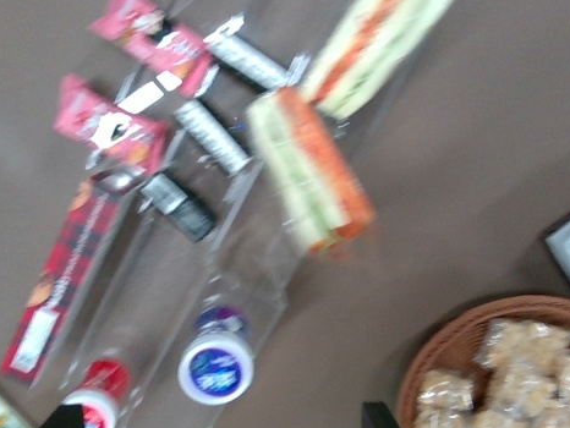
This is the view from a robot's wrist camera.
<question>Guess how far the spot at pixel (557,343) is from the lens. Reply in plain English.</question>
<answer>Measured from the camera, the spot at pixel (557,343) is 581 mm away.</answer>
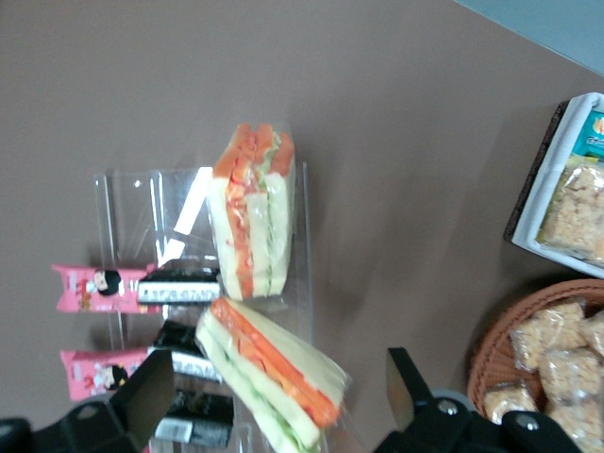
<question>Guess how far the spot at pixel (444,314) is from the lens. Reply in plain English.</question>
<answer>Measured from the camera, the spot at pixel (444,314) is 507 mm away.</answer>
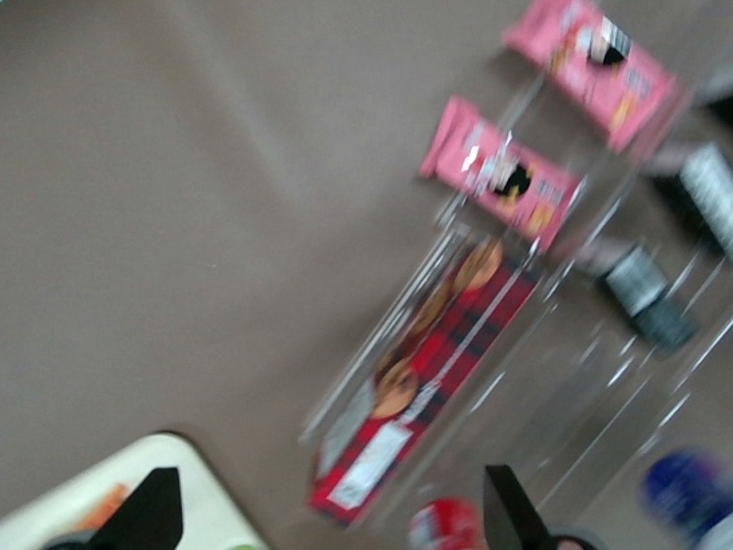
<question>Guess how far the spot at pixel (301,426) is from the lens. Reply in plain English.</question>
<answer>Measured from the camera, the spot at pixel (301,426) is 487 mm away.</answer>
